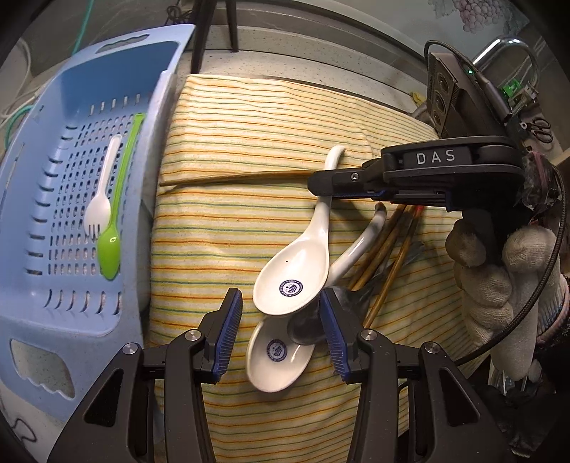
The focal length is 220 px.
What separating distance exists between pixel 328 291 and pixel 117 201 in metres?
0.182

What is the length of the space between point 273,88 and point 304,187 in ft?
0.415

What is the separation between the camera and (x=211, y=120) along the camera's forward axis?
0.167 meters

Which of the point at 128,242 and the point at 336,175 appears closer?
the point at 128,242

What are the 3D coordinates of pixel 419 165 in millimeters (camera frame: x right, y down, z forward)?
(64, -33, 83)

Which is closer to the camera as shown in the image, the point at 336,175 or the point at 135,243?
the point at 135,243

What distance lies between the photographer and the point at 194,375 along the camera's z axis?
0.197 feet

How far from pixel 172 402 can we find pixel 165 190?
0.457 feet

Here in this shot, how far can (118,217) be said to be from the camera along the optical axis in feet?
0.484

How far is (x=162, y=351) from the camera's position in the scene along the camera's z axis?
0.228 ft

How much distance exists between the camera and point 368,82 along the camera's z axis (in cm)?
33.7

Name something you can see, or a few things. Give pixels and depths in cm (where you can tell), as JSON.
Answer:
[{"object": "white plastic fork", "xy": [102, 199], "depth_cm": 14.4}, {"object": "striped cloth", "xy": [249, 118], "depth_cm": 17.8}, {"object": "metal spoon", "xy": [306, 324], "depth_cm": 12.7}, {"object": "green plastic spoon", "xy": [114, 228], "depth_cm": 14.3}, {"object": "blue perforated basket", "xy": [43, 285]}]

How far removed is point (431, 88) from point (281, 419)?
0.269 meters

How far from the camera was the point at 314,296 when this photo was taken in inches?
4.74

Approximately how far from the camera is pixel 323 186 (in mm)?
149

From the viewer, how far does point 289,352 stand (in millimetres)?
124

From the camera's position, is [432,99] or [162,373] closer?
[162,373]

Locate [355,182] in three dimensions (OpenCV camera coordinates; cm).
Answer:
(4.7, -3.4, 13.1)
